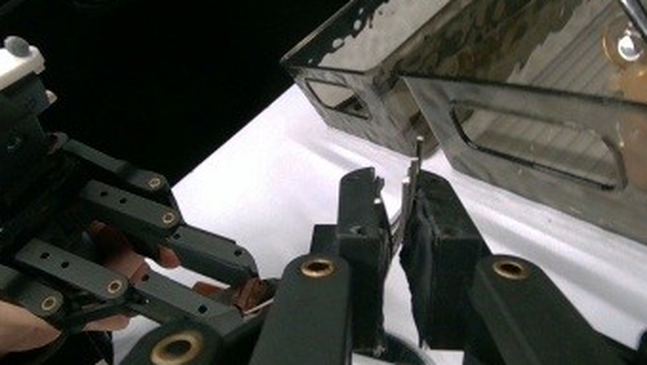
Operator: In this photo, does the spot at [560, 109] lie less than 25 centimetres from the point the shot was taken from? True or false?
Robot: true
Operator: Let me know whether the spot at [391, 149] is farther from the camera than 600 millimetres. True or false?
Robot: false
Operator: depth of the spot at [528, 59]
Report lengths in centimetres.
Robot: around 28.3 centimetres
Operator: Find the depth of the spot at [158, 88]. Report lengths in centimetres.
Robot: around 104.2 centimetres
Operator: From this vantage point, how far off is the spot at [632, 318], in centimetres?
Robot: around 14.6 centimetres
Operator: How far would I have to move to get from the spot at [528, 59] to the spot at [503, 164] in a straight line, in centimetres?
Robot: around 12.6 centimetres
